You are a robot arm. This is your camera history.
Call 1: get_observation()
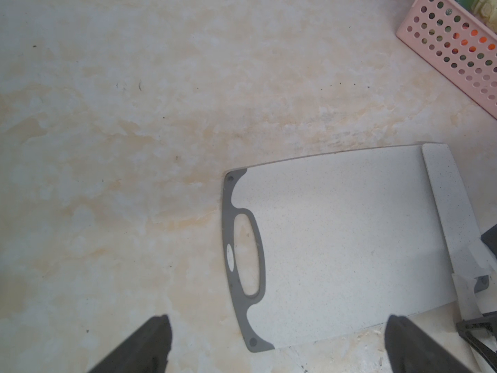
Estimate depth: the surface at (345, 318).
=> It's about 25.8 cm away.
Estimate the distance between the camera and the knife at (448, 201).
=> I'd say 29.8 cm.
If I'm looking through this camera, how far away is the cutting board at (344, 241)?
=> Close to 27.8 cm.
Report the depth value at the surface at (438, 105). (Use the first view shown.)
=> The surface at (438, 105) sits about 34.0 cm away.
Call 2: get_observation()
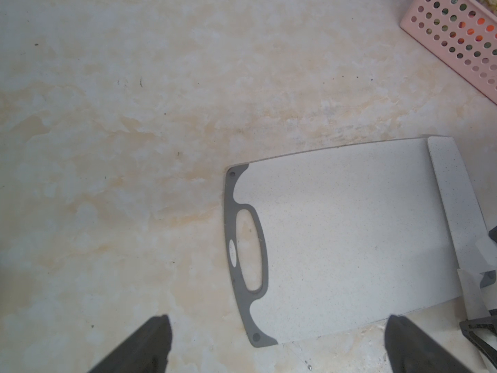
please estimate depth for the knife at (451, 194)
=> The camera is 29.1 cm from the knife at (451, 194).
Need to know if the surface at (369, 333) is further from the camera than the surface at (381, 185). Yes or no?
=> no
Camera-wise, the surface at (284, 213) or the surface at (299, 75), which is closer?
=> Should be the surface at (284, 213).
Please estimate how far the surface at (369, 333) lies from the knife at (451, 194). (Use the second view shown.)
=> I get 20.5 cm.
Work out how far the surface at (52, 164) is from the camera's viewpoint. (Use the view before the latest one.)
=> The depth is 28.0 cm.
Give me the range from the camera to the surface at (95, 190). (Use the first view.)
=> Looks like 27.6 cm.
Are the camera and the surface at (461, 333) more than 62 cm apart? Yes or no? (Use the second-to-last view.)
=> no
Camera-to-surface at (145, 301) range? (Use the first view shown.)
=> Around 25.3 cm.
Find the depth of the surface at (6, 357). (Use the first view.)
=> Somewhere near 23.6 cm.
